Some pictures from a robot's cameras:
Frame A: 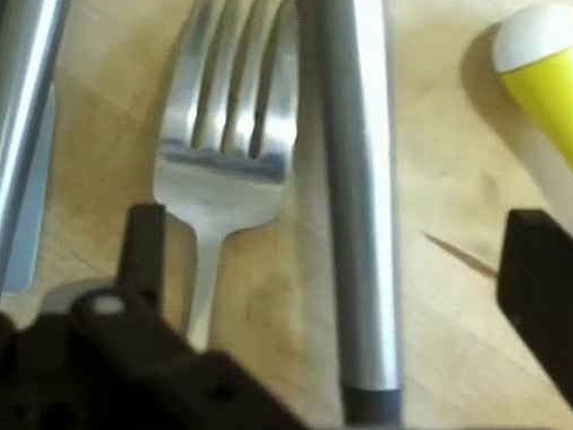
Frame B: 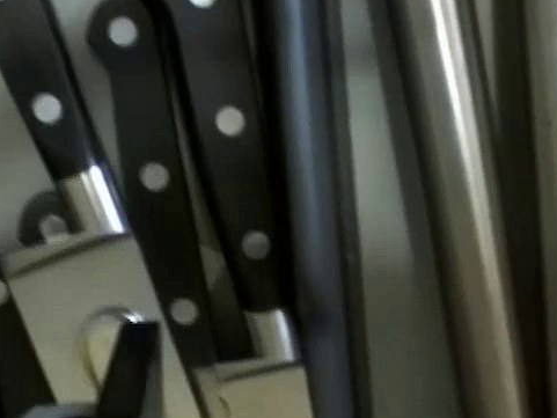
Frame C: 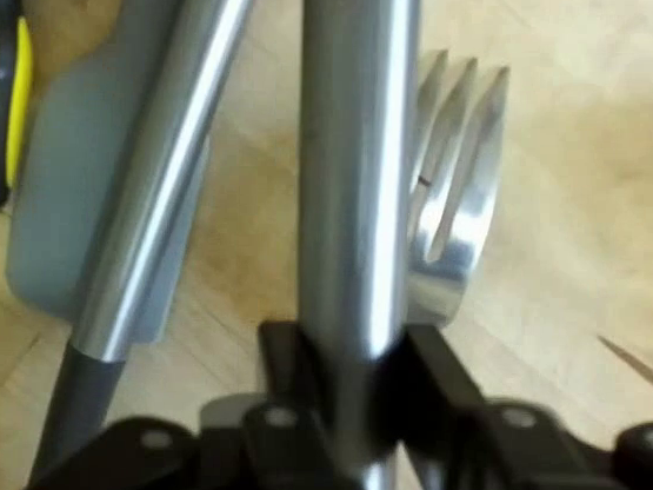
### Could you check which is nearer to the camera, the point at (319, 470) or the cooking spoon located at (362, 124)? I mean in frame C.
It looks like the point at (319, 470) is nearer.

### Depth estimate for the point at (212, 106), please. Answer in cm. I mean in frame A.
24.4 centimetres from the camera.

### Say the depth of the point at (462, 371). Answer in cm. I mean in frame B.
Close to 22.8 centimetres.

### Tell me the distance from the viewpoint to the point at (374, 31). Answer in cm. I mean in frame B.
It's 23.5 centimetres away.

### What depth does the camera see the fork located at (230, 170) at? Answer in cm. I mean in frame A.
24.9 centimetres or so.

